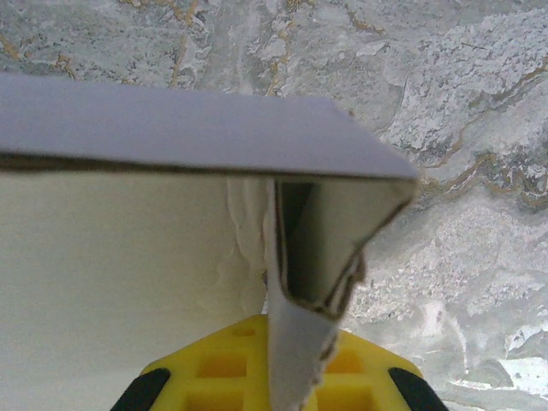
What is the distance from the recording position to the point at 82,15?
0.117m

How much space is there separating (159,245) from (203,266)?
18 mm

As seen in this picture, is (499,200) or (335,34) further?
(499,200)

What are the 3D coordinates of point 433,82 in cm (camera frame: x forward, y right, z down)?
(15.1, 7.2, -5.6)

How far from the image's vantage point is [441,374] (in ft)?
0.527

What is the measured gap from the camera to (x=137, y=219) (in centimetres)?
11.9

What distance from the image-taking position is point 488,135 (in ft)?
0.523

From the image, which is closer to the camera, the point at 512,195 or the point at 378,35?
the point at 378,35

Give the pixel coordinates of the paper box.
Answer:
(171, 128)

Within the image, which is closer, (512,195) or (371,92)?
(371,92)

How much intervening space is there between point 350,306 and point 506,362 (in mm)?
95

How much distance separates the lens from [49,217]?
113mm

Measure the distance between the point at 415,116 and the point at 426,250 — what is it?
6.1 centimetres

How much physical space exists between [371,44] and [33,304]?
0.545 feet

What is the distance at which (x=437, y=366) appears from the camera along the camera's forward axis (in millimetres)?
160

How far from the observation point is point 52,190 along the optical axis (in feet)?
0.368

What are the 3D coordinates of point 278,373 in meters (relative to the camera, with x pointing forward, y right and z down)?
(0.061, 0.001, 0.031)

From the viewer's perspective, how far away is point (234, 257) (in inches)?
5.08
